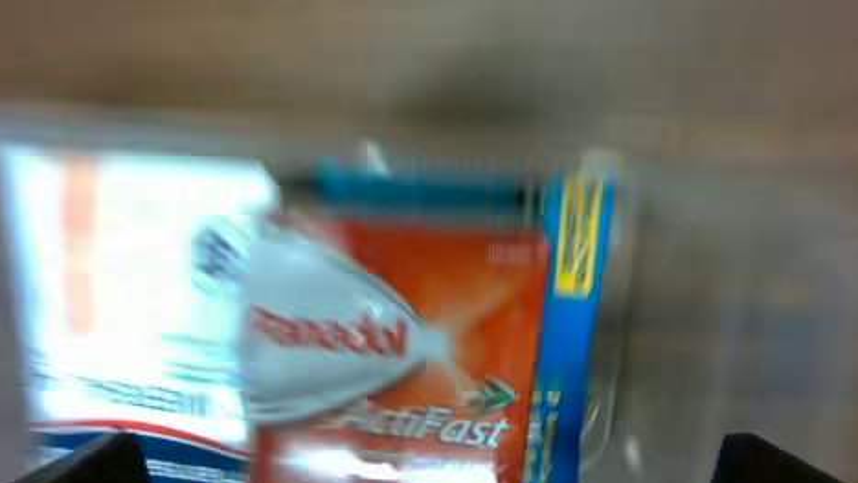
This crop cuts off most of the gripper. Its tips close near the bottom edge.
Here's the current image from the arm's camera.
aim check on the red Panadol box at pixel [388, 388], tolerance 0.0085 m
No

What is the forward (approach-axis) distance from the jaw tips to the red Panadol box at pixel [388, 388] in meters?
0.043 m

